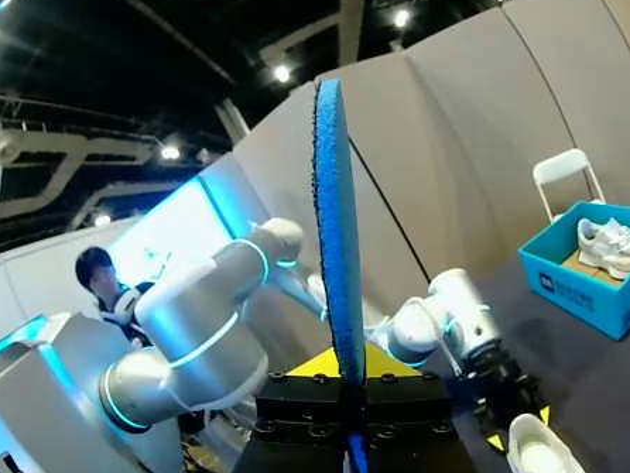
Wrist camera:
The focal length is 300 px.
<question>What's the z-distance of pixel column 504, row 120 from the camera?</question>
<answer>1583 mm</answer>
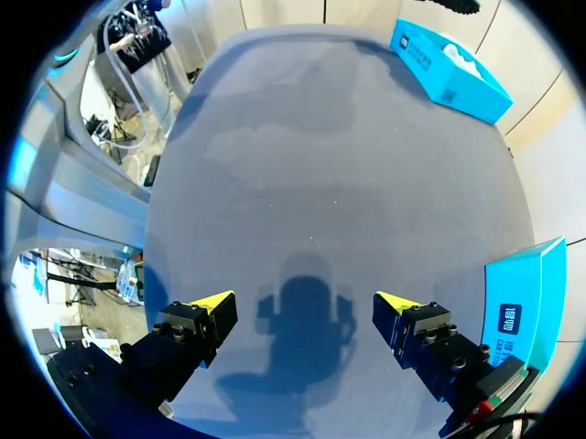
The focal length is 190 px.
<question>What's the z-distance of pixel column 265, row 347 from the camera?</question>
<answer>229 mm</answer>
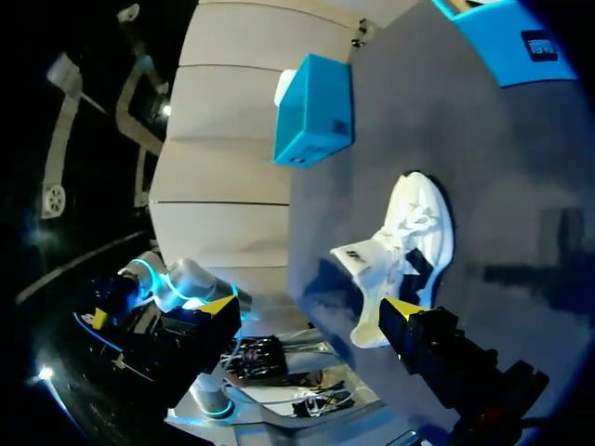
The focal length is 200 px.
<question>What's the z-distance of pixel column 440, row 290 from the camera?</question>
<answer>253 mm</answer>
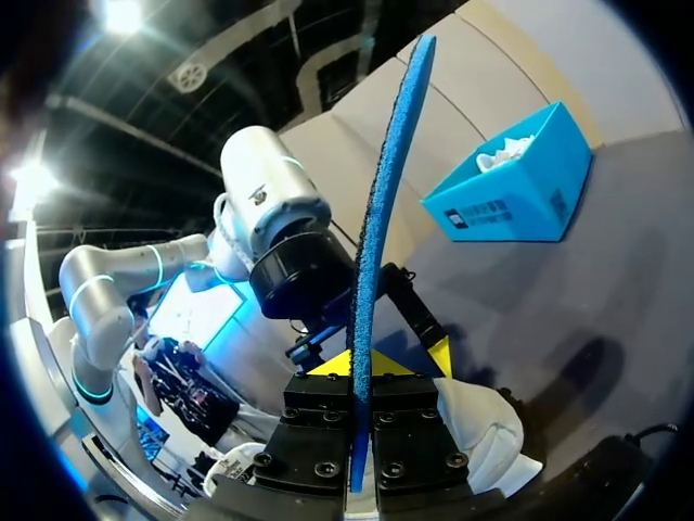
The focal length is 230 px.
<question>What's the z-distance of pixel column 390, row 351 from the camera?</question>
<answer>424 mm</answer>
